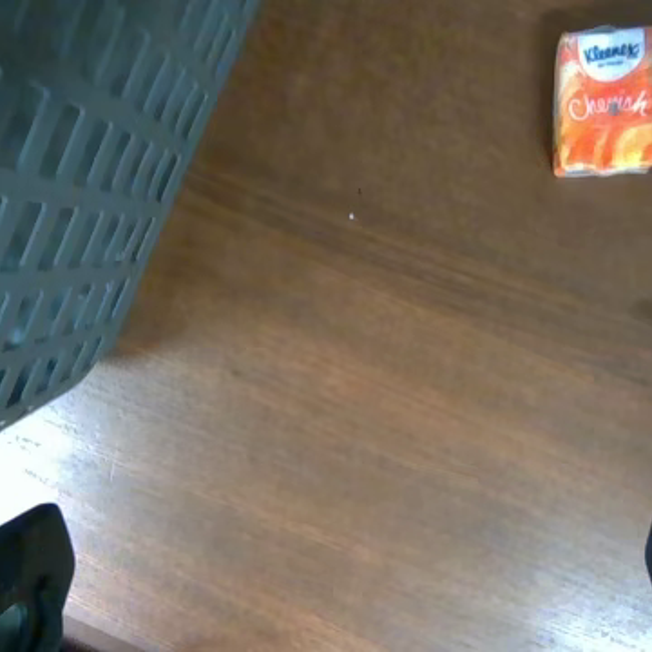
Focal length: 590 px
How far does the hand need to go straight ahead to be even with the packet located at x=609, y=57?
Something like 27.7cm.

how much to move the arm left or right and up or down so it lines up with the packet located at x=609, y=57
Shift 13.2cm right and 6.5cm up.

